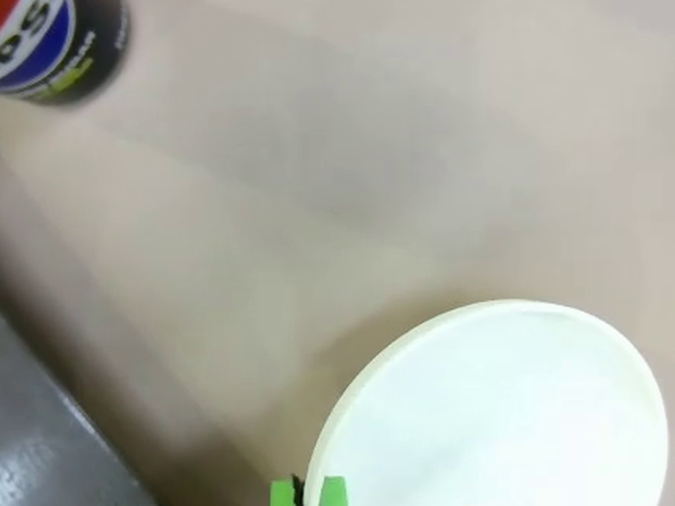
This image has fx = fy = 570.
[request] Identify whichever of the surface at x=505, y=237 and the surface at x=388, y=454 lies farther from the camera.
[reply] The surface at x=505, y=237.
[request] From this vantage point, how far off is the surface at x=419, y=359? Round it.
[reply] Approx. 5 inches.
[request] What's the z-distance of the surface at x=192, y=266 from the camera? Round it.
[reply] Approx. 7 inches.
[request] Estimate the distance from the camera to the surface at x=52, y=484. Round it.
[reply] Approx. 7 inches.
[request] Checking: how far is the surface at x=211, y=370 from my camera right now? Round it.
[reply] Approx. 7 inches.
